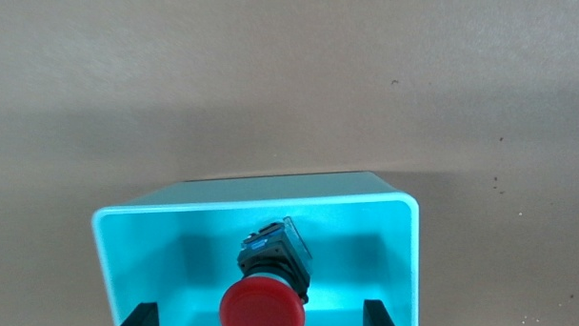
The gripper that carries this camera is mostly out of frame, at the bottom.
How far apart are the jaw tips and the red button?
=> 0.7 centimeters
